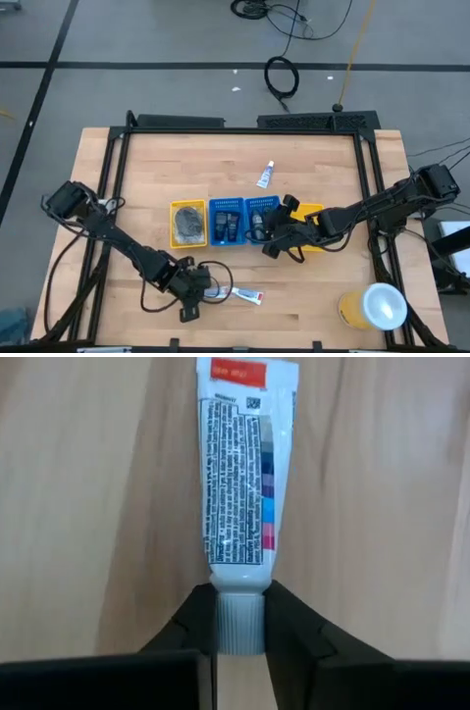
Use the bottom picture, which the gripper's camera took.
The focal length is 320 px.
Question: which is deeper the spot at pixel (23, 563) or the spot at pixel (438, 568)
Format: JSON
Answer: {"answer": "spot at pixel (438, 568)"}

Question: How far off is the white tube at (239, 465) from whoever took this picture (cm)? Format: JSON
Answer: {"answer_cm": 10.0}

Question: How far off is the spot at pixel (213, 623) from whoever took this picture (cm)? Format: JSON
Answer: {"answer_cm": 7.6}

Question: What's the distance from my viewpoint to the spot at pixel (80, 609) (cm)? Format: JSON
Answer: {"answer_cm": 9.7}

